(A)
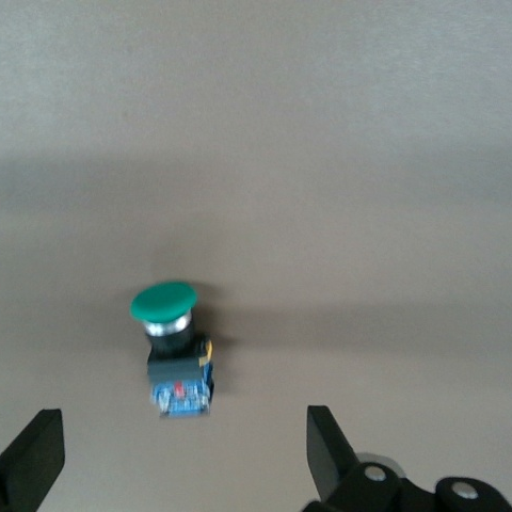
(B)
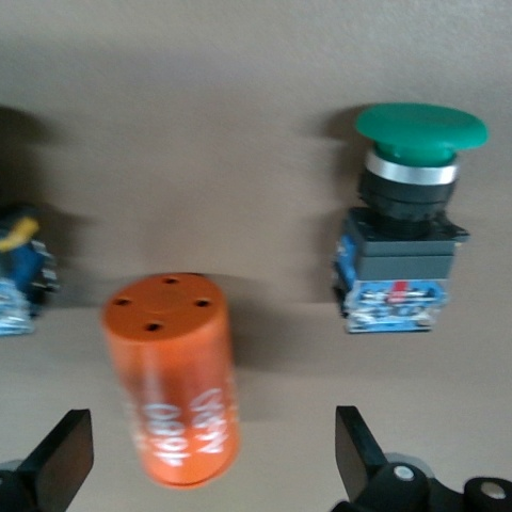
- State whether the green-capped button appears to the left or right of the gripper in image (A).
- Left
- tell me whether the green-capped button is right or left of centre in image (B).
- Right
